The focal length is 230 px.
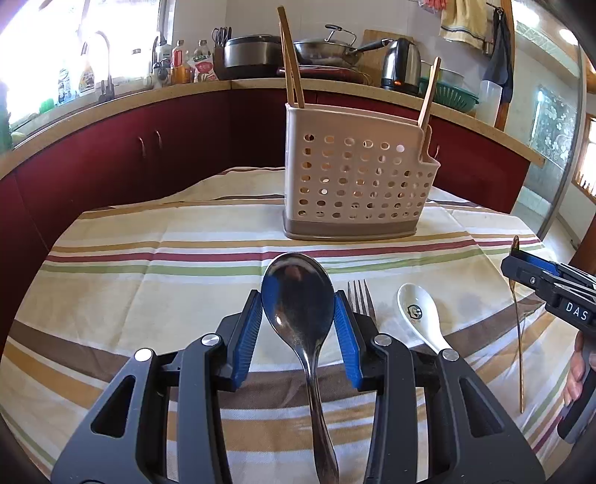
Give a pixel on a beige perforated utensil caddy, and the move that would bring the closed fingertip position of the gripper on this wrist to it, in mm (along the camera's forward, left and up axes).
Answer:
(354, 187), offset (97, -58, 90)

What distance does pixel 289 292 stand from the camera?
0.113 metres

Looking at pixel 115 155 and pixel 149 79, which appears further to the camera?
pixel 149 79

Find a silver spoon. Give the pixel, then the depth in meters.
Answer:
[298,298], 0.112 meters

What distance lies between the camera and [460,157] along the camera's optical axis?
20.70 inches

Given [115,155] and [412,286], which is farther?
[115,155]

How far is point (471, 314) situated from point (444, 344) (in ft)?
0.238

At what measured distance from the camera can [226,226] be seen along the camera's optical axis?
27.5cm

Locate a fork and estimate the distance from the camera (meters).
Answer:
(361, 298), 0.200 meters

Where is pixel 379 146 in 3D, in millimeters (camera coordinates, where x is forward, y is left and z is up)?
(199, -79, 91)

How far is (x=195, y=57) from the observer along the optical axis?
0.761 meters

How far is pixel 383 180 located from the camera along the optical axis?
225mm

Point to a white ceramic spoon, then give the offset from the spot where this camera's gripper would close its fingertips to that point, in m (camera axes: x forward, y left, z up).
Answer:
(421, 316), offset (0.055, -0.116, -0.037)

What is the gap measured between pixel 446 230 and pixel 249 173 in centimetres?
37.7

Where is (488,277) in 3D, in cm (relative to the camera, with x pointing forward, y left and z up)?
(22.5, -25.4, -5.0)

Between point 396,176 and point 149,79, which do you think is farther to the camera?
point 149,79

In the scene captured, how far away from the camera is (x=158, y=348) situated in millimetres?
146

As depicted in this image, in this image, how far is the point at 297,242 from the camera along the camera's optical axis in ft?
0.859

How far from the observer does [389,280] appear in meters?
0.221

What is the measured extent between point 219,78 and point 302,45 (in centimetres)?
43.5

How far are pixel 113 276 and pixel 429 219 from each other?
0.440 m
